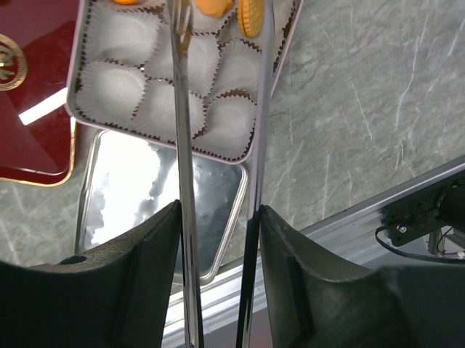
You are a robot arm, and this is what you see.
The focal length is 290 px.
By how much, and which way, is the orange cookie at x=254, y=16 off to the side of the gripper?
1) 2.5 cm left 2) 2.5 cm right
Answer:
2)
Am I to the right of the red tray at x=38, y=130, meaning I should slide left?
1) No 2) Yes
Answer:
2)
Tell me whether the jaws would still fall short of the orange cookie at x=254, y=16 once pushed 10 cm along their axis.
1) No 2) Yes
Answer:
2)
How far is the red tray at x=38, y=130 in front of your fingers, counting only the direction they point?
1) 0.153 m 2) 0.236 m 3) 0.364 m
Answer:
1)
